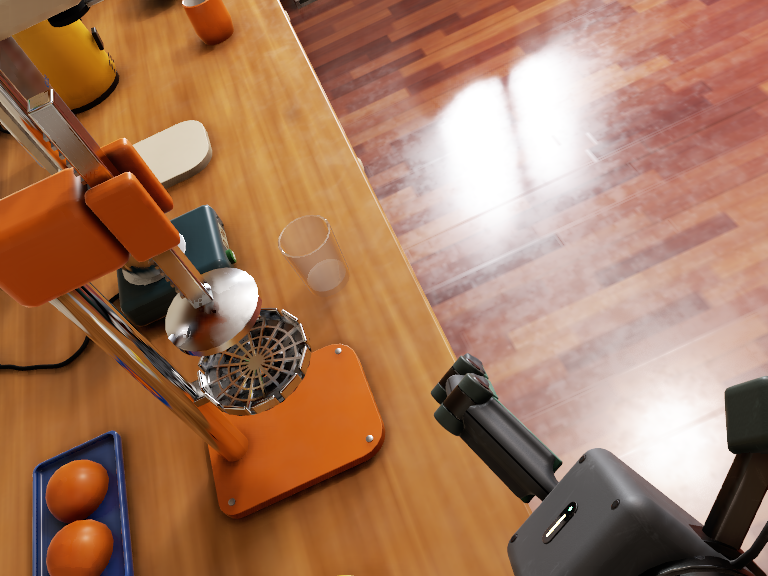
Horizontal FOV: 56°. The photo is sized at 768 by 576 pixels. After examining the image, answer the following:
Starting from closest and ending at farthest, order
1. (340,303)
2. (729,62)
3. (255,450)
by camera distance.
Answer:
(255,450)
(340,303)
(729,62)

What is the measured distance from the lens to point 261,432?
0.794 meters

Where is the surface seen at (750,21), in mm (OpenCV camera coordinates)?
(1130, -821, 2243)

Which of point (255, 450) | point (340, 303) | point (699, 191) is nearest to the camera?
point (255, 450)

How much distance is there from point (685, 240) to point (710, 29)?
2.790ft

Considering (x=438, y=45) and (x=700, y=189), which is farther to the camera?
(x=438, y=45)

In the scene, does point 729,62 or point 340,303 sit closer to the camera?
point 340,303

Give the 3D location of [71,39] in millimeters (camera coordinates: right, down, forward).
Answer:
(-539, -428, 1254)

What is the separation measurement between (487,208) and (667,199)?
0.484 m

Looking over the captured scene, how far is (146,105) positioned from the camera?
1.283m

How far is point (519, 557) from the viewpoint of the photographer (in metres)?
0.275

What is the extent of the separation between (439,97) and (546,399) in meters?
1.198

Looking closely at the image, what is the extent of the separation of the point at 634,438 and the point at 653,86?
3.780 ft

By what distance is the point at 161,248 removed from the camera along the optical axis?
53.1 cm

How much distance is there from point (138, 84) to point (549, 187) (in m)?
1.189

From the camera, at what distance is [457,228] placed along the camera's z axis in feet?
6.849

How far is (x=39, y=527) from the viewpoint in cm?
80.9

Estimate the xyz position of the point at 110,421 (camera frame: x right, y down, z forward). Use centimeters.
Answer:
(-33.1, 16.1, 88.0)

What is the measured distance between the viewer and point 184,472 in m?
0.806

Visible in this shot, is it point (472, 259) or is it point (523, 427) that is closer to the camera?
point (523, 427)

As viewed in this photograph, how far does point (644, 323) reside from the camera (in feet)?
5.704

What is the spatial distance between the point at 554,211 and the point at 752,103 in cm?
64.1

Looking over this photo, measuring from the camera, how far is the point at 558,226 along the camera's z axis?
1.986m
